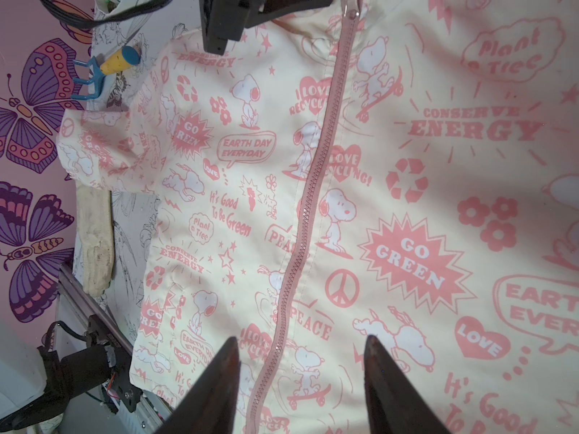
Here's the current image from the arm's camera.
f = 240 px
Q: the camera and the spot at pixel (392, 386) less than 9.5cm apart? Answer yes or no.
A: Yes
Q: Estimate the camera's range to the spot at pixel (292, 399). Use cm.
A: Approx. 22.9cm
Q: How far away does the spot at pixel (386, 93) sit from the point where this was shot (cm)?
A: Approx. 17.6cm
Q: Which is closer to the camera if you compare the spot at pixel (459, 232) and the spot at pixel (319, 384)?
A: The spot at pixel (459, 232)
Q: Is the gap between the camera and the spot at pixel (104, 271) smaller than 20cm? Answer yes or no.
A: No
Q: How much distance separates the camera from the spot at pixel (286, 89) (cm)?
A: Approx. 23.3cm
